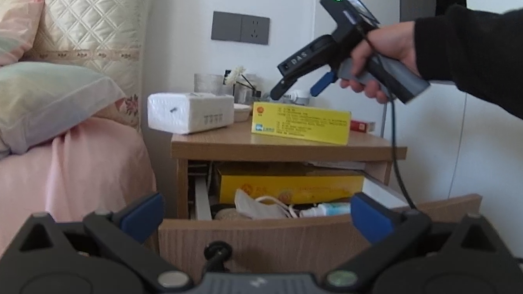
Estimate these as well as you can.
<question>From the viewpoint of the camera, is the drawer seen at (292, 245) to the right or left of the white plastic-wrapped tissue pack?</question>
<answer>right</answer>
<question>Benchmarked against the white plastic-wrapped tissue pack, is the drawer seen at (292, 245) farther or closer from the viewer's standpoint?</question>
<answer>closer</answer>
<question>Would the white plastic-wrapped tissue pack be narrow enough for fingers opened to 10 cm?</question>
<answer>yes</answer>
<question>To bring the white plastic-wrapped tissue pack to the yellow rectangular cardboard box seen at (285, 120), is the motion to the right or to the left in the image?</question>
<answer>right</answer>
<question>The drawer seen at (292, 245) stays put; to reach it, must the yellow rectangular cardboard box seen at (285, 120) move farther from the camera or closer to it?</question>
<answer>closer</answer>
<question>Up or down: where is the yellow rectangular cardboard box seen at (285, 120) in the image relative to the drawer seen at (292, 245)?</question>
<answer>up</answer>
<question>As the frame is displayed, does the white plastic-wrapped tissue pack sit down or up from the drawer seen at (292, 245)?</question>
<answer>up</answer>
